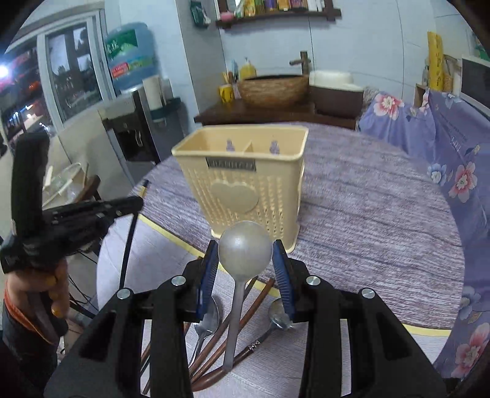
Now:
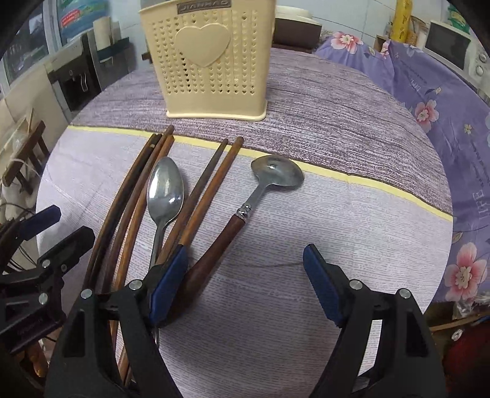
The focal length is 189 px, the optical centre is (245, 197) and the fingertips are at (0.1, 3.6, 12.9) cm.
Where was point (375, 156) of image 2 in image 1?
[384, 287]
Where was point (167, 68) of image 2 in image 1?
[207, 205]
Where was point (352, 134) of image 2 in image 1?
[370, 263]
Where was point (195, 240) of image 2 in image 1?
[220, 357]
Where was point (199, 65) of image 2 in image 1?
[234, 210]
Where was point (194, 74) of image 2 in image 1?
[231, 214]
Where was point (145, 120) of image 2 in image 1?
[193, 232]
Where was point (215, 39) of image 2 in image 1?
[245, 197]
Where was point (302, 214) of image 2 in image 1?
[296, 347]
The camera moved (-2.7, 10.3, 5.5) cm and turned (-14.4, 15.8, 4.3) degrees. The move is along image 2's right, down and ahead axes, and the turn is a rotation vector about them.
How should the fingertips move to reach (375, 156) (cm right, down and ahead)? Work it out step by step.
In image 1: (384, 287)
Lens distortion: too large to triangulate
Estimated depth ≈ 18.5 cm
Right of the camera ≈ 15.7 cm
Down from the camera ≈ -5.0 cm
Offset = (right, down, depth) - fingertips = (15.7, -5.0, 18.5) - (0.1, 3.6, 12.9) = (15.6, -8.6, 5.6) cm
Would the fingertips close on that exact spot? no
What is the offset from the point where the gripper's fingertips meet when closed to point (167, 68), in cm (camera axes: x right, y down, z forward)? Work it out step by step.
In image 1: (207, 205)
Lens distortion: too large to triangulate
Estimated depth ≈ 16.1 cm
Right of the camera ≈ -8.8 cm
Down from the camera ≈ -14.5 cm
Offset = (right, down, depth) - fingertips = (-8.8, -14.5, 16.1) - (0.1, 3.6, 12.9) = (-8.9, -18.1, 3.2) cm
Would the fingertips close on that exact spot? no
